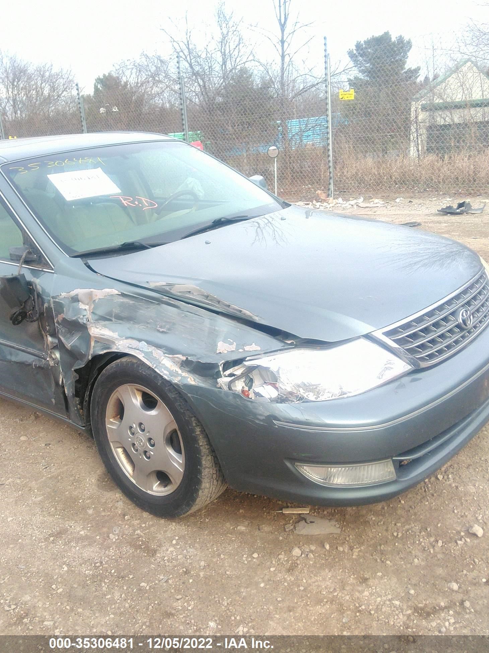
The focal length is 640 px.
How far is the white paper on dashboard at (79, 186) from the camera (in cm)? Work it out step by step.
Endpoints: (47, 174), (120, 192)
Actual size ≈ 39.0 cm
Apparent size = √((120 − 47)² + (192 − 174)²) = 75 px
Depth = focal length × actual size ÷ apparent size = 640 × 39.0 ÷ 75 = 332.8 cm
